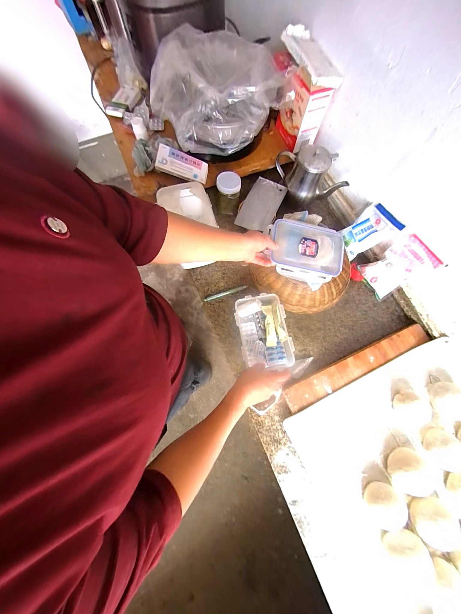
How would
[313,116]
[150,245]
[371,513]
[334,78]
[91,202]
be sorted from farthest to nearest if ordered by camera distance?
[313,116] → [334,78] → [371,513] → [150,245] → [91,202]

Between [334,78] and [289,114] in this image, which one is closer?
[334,78]

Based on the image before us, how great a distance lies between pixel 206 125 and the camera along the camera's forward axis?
516 millimetres

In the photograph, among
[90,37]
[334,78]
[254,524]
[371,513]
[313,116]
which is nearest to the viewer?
[371,513]

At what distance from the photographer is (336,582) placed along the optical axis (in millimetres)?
413

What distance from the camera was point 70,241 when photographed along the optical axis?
0.156 meters

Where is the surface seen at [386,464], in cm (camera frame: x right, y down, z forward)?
(36.0, 36.3, 45.5)

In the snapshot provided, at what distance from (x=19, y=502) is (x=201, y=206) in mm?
642

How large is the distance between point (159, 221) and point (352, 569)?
79.5 cm

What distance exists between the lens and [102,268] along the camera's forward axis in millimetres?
174

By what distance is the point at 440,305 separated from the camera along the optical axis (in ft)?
1.671

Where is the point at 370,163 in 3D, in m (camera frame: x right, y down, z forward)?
(0.378, -0.387, 0.532)

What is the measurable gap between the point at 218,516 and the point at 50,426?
1.393 metres

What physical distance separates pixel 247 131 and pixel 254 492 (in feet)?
5.104

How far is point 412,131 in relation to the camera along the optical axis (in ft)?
1.420

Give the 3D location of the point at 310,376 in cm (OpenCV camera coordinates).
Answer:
(20.7, 18.0, 50.7)

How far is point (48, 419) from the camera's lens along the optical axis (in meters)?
0.122

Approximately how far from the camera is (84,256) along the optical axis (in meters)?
0.162

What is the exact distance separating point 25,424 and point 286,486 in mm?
550

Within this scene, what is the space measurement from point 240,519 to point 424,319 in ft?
4.239

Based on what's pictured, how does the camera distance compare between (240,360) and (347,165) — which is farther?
(347,165)

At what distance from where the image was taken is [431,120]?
39.9 cm
